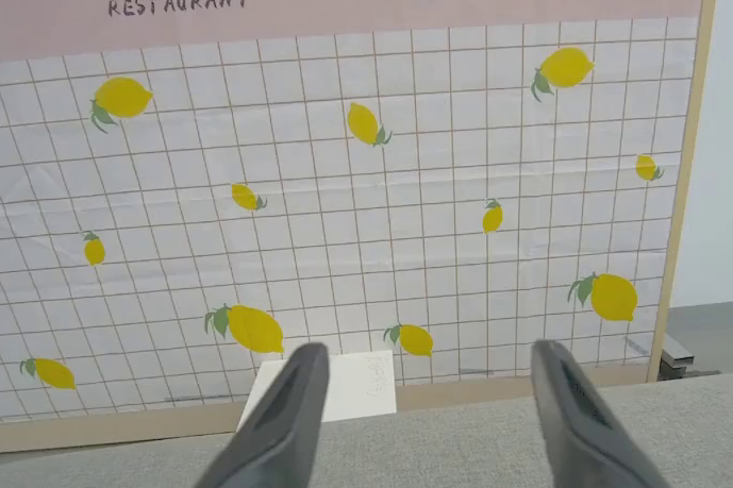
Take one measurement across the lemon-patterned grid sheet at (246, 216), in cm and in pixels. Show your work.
True size ≈ 47.3 cm
Edges: (232, 40), (259, 362)
Apparent size = sqrt((259 - 232)^2 + (362 - 40)^2) = 323 px
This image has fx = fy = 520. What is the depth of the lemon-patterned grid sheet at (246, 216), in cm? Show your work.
Distance = focal length * true size / apparent size = 520 * 47.3 / 323 = 76.1 cm
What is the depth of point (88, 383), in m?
0.852
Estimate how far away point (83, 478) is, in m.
0.318
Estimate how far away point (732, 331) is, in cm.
113.0
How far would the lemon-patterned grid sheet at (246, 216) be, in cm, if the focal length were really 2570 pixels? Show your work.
Distance = focal length * true size / apparent size = 2570 * 47.3 / 323 = 376.3 cm
